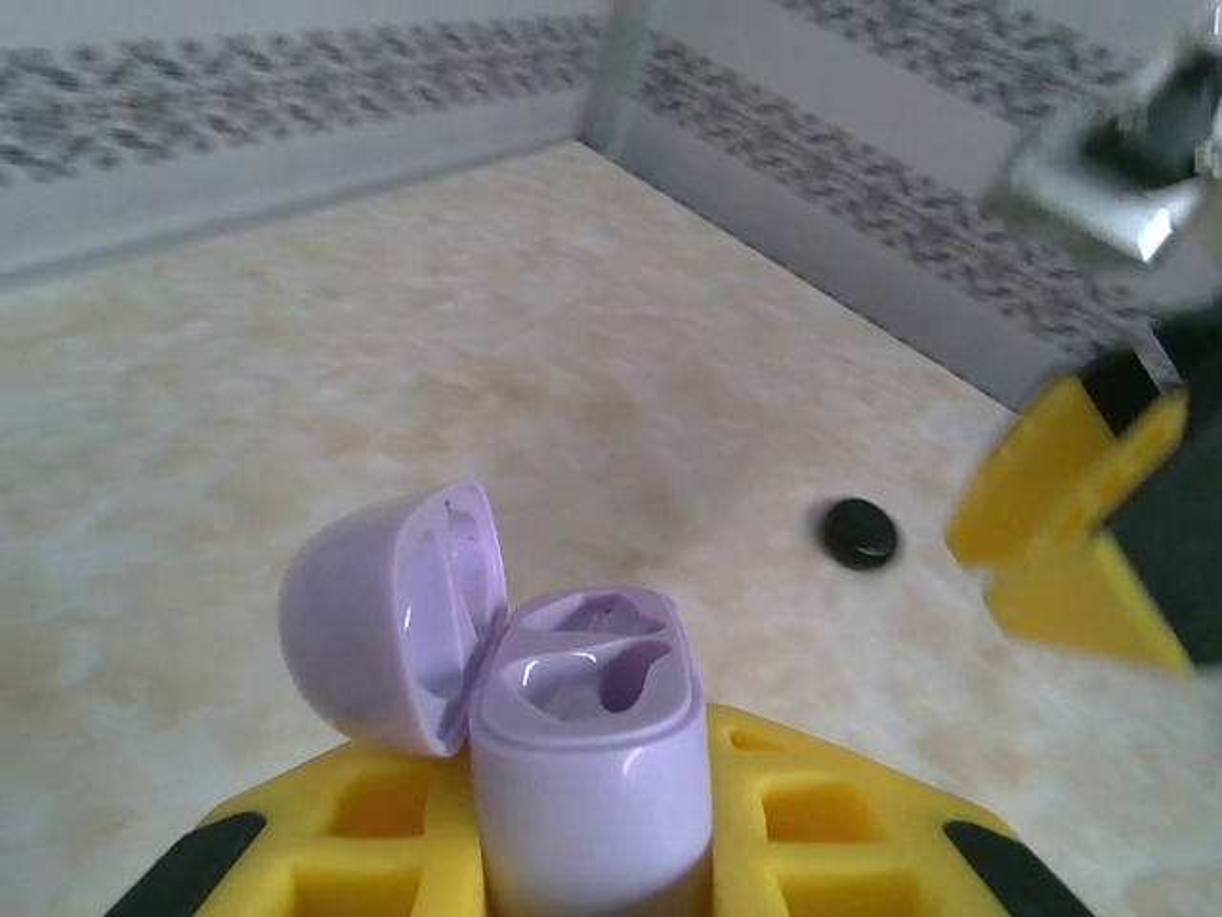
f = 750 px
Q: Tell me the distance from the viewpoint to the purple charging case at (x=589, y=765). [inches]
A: 2.3 inches
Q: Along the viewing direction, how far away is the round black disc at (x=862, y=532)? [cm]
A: 43.3 centimetres
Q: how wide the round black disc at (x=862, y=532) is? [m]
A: 0.048 metres
